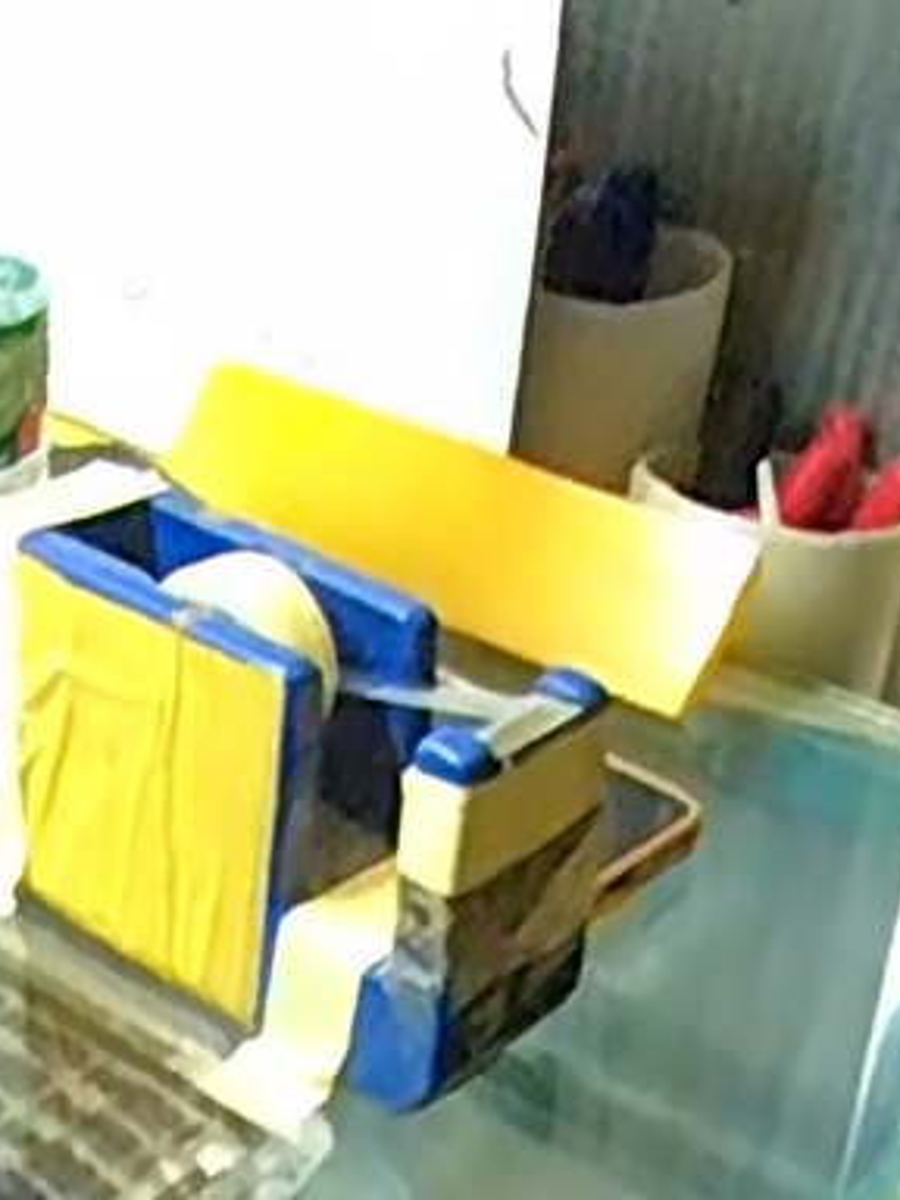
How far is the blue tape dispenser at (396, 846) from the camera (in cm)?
40.1
